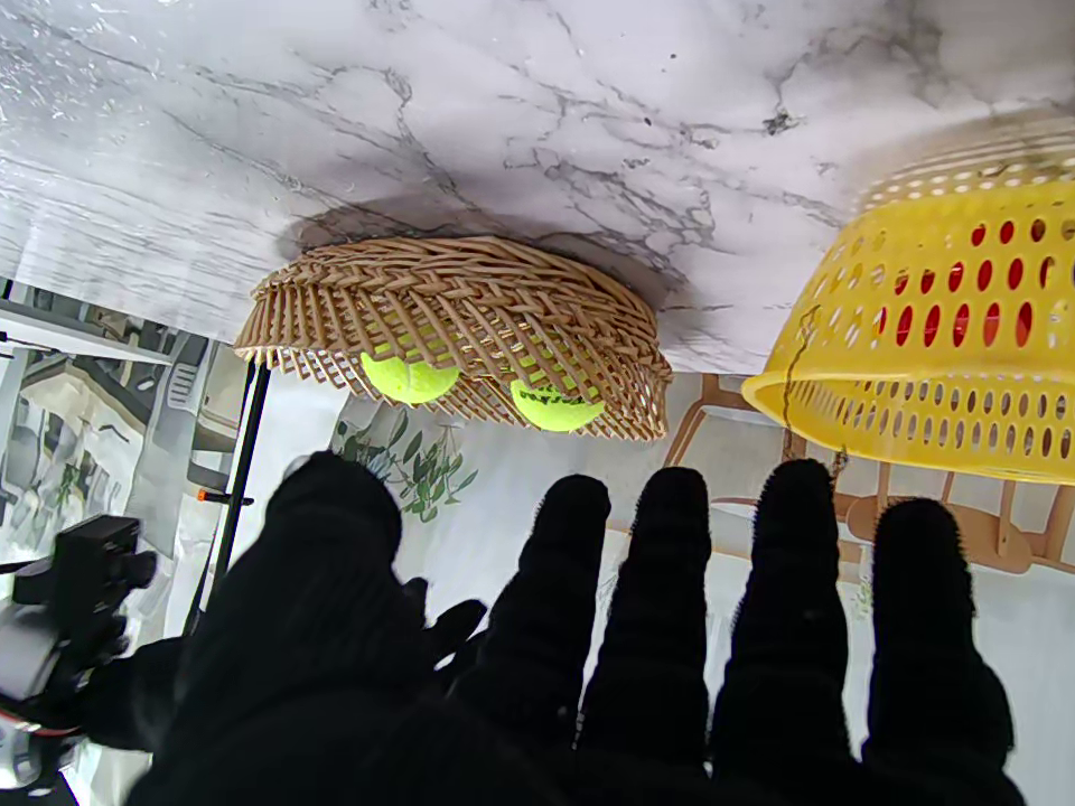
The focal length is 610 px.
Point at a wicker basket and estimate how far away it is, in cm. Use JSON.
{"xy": [483, 303], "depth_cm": 27.8}
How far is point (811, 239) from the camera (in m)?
0.24
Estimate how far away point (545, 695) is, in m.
0.10
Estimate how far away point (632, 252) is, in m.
0.29
